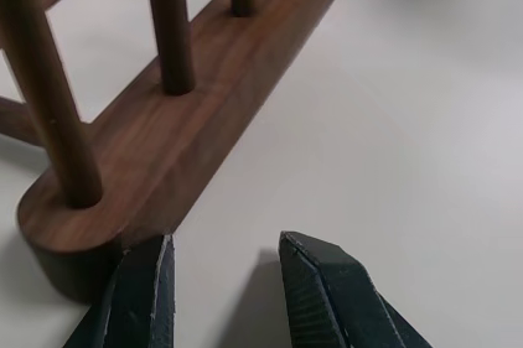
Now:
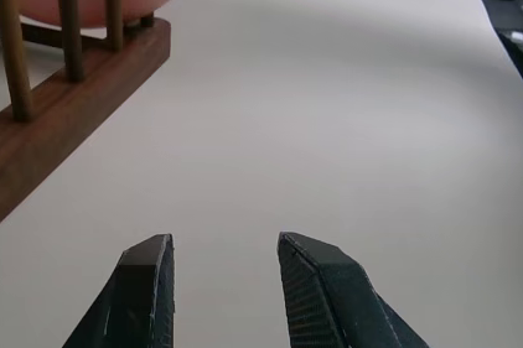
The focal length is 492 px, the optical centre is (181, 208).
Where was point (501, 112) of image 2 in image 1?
out of view
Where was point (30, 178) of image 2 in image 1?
[260, 94]
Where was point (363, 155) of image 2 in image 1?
out of view
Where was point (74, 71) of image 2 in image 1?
out of view
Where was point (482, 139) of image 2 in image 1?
out of view
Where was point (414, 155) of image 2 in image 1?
out of view
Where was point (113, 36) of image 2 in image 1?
out of view
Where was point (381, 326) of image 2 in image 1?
on the gripper
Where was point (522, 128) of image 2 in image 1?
out of view
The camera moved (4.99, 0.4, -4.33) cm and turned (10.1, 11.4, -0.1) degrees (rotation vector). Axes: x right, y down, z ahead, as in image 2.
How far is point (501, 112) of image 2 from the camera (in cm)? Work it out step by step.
In image 1: out of view, so can't triangulate
Estimated depth ≈ 25.0 cm
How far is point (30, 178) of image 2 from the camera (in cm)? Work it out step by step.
In image 1: (260, 94)
Lens distortion: small
Without the rotation = (260, 94) rotated by (-10.1, -11.4, 0.1) degrees = (161, 184)
Disparity in x = 161 - 30 = 131 px
Pixels from centre = 161 - 181 = -20 px
Depth = (focal length · move right - pixels from centre · move ahead) / disparity = (492 · 4.99 - (-20) · (-4.33)) / 131 = (2455.08 - 86.6) / 131 = 2368.48 / 131 = 18.1 cm
